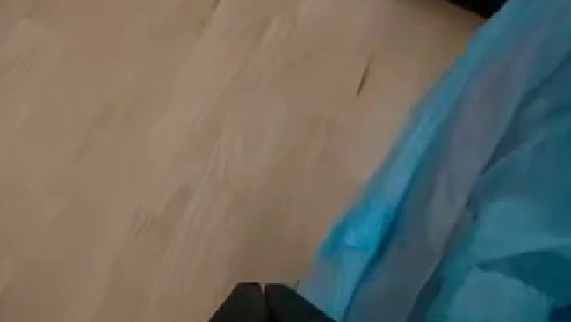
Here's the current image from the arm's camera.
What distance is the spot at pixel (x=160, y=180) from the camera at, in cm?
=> 39.3 centimetres
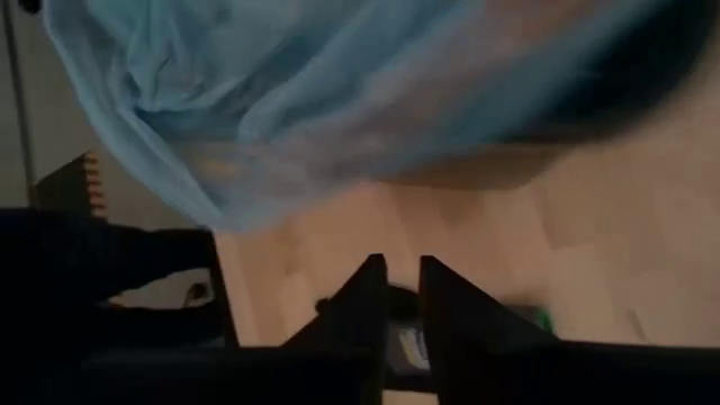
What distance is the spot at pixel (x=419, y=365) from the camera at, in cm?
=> 39.1 centimetres
